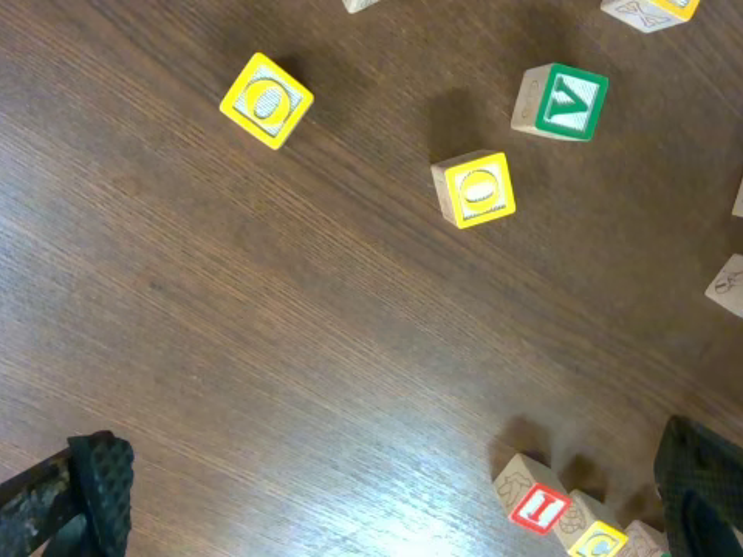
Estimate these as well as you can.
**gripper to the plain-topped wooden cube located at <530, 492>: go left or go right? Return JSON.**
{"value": "right"}

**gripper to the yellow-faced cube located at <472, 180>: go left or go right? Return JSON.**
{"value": "right"}

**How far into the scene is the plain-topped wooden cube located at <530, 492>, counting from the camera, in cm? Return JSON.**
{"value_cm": 29.8}

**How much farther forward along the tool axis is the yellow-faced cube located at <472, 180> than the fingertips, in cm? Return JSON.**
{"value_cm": 16.5}

